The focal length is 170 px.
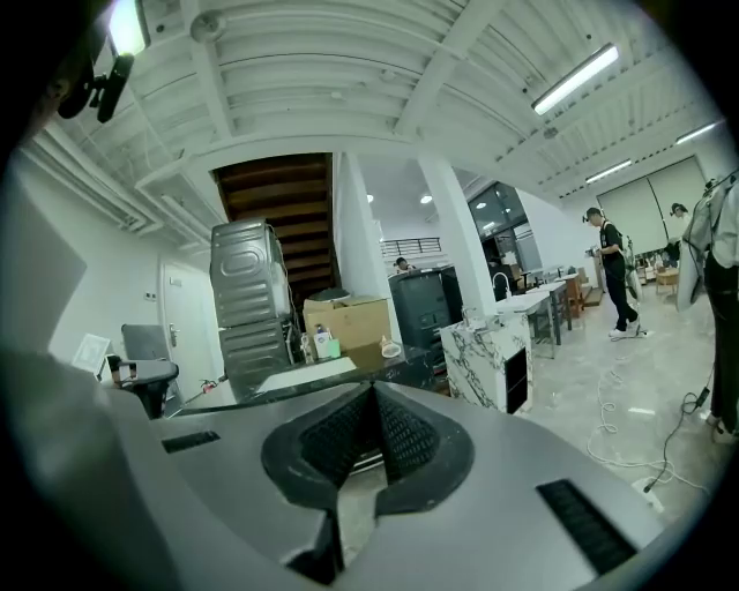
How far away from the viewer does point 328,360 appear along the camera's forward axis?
0.89 meters

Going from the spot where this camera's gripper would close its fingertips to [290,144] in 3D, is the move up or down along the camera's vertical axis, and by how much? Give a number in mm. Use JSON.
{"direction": "up", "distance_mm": 1437}

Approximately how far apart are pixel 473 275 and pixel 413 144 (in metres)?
1.52

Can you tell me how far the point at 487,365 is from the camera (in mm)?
863

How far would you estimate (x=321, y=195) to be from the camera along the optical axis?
1.92 metres

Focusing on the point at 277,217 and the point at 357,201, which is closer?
the point at 357,201

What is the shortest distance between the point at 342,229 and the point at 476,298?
1.78m

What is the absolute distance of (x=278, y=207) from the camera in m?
1.86

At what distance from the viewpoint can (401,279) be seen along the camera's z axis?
1.58 m

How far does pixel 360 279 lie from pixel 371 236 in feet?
1.73

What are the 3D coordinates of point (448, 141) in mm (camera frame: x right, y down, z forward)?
(959, -1968, 1651)

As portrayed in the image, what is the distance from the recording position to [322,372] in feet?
2.34

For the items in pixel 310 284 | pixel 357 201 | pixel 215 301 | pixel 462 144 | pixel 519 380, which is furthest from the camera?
pixel 310 284

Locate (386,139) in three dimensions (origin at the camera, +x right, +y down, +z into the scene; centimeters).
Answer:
(13.7, -158.2, 138.2)

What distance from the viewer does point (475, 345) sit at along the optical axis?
37.00 inches

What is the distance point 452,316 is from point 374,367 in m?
1.48

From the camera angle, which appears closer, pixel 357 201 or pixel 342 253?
pixel 357 201

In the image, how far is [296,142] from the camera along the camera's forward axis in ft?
3.90

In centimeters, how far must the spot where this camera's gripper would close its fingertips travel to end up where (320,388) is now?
53.0

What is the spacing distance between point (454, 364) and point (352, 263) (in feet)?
4.83

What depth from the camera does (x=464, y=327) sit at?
48.82 inches

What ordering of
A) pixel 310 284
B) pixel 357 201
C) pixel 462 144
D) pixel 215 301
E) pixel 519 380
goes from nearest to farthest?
1. pixel 519 380
2. pixel 215 301
3. pixel 357 201
4. pixel 462 144
5. pixel 310 284

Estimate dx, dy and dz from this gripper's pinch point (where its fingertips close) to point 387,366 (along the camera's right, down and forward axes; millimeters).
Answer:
(62, 205, 514)

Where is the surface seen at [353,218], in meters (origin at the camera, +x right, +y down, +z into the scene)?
(-0.186, -0.790, 1.654)

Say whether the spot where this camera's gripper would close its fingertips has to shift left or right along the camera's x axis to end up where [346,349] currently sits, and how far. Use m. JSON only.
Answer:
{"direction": "left", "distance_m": 0.153}

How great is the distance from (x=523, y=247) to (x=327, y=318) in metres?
6.09
